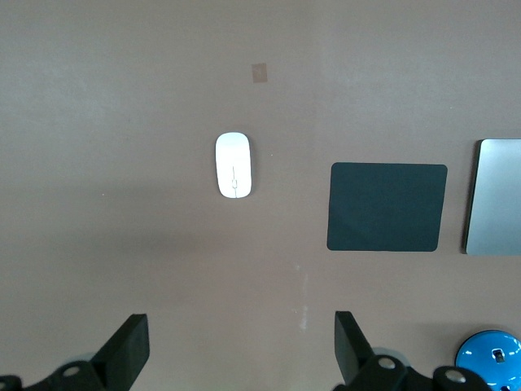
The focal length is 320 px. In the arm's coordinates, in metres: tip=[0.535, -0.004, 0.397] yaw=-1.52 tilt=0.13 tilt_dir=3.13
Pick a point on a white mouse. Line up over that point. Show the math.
White mouse: pixel (232, 146)
Going straight down, the gripper lands at: (258, 185)
Error right in the picture ≈ -0.041 m
Error up in the picture ≈ 0.070 m
Picture right, in the arm's axes = (cos(yaw), sin(yaw)) = (cos(-1.52), sin(-1.52)) = (0.051, -0.999)
Picture up, in the arm's axes = (-sin(yaw), cos(yaw)) = (0.999, 0.051)
Move = error right × picture right + error up × picture up = -0.041 × (0.051, -0.999) + 0.070 × (0.999, 0.051) = (0.068, 0.045) m
Goal = tip + move = (0.535, -0.004) + (0.068, 0.045) = (0.603, 0.041) m
Length of the move = √(0.068² + 0.045²) = 0.082 m
Lined up to begin with (within 0.02 m)? 0.082 ≥ 0.02, so no
